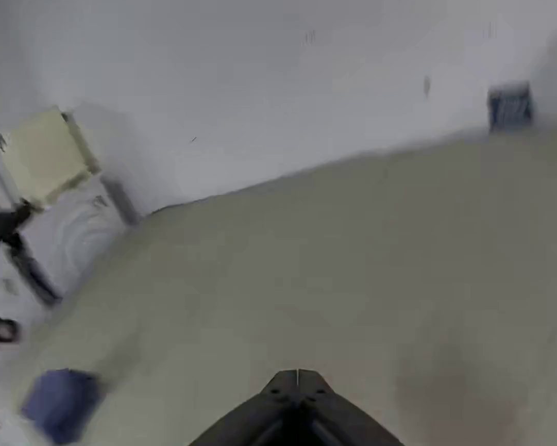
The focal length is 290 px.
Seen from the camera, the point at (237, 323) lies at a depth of 49.9 centimeters.
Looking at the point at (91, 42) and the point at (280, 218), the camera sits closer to the point at (280, 218).
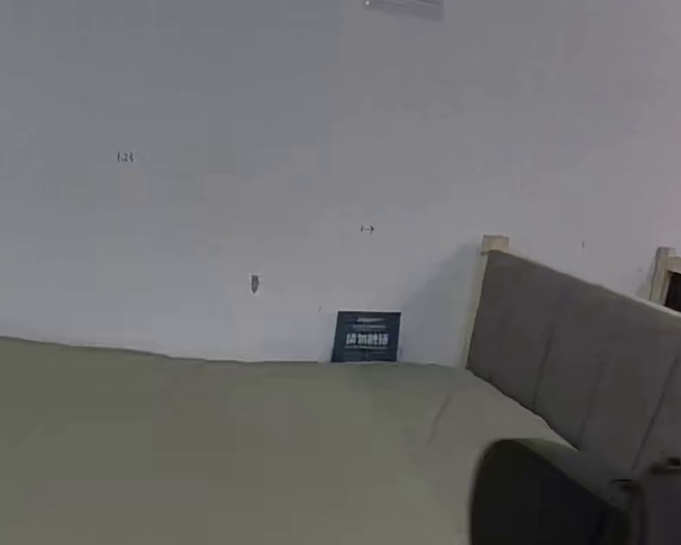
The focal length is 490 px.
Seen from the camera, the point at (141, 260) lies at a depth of 109.1 centimeters.
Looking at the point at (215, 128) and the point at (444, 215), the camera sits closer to the point at (215, 128).
